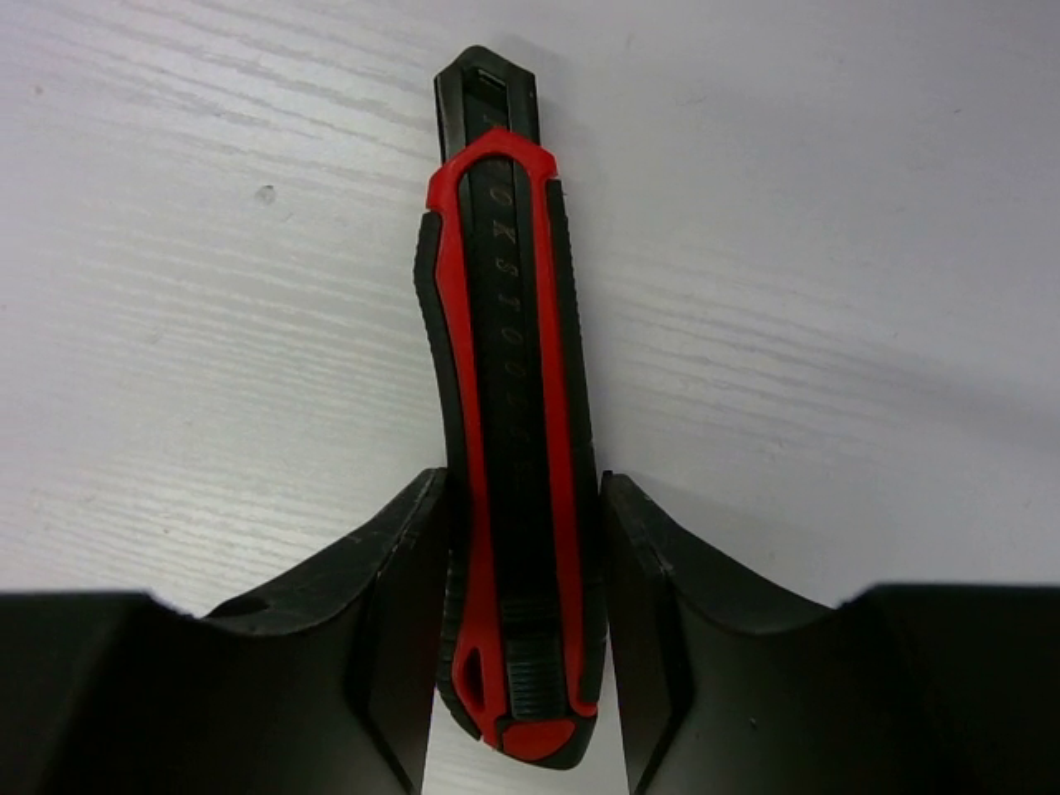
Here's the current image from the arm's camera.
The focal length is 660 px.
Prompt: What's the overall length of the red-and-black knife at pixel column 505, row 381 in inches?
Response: 6.0 in

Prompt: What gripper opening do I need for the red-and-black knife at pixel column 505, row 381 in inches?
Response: 1.2 in

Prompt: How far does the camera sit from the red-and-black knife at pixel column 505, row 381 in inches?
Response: 5.3 in

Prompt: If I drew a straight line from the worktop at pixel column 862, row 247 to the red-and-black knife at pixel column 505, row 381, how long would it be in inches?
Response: 3.3 in

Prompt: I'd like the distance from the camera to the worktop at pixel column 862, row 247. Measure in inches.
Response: 5.7 in

